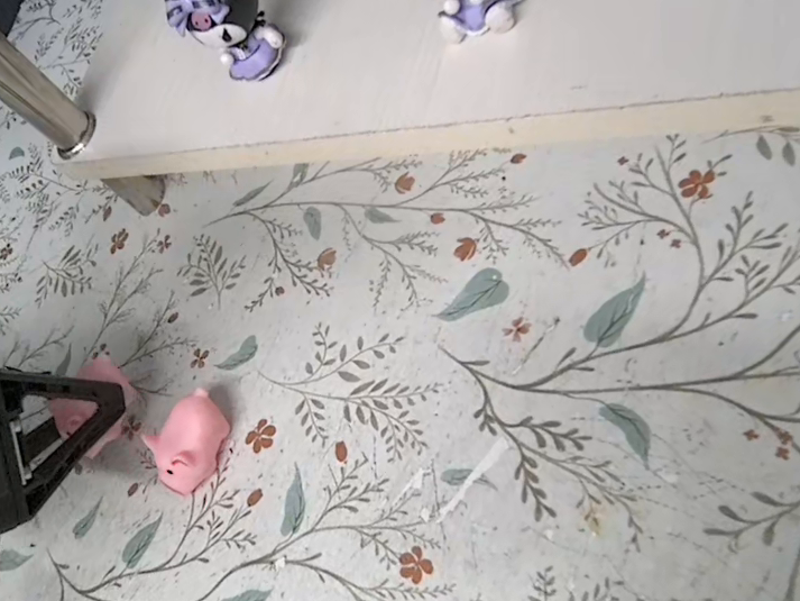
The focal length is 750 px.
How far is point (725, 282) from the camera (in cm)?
28.1
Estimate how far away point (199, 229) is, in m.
0.461
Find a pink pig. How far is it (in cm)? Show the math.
Position in the image: (191, 437)
Edges: (158, 470), (223, 414)
Size in the image = √((223 − 158)² + (470 − 414)²) = 86 px
True size ≈ 4.0 cm
Distance from the camera = focal length × true size ÷ size in the image = 750 × 4.0 ÷ 86 = 34.9 cm
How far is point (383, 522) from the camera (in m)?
0.321
